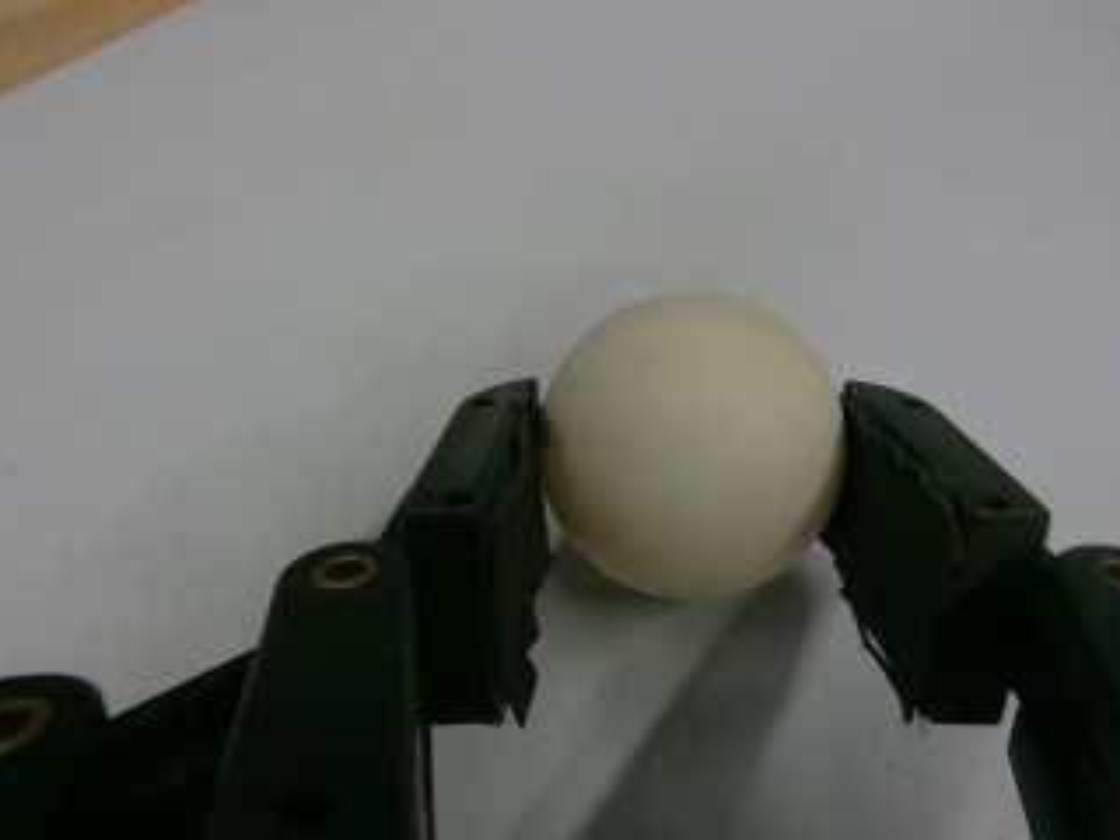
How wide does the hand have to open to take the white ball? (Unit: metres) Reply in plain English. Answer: About 0.032 m across.
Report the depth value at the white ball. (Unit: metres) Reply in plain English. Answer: Its depth is about 0.075 m.
